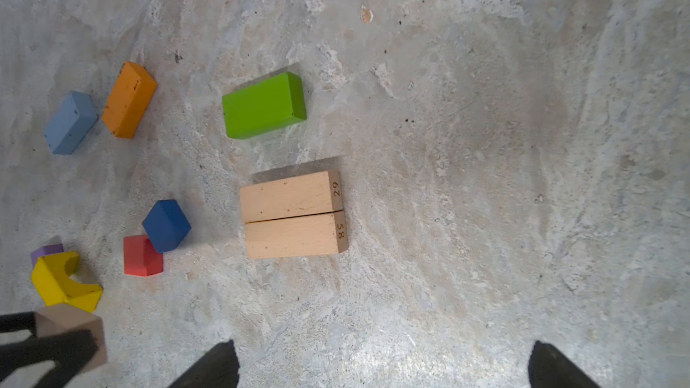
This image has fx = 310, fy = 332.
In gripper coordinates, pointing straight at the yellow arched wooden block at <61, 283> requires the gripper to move down.
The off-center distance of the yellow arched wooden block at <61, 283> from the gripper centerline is 29.8 centimetres left.
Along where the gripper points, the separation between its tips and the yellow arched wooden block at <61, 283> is 16.1 centimetres.
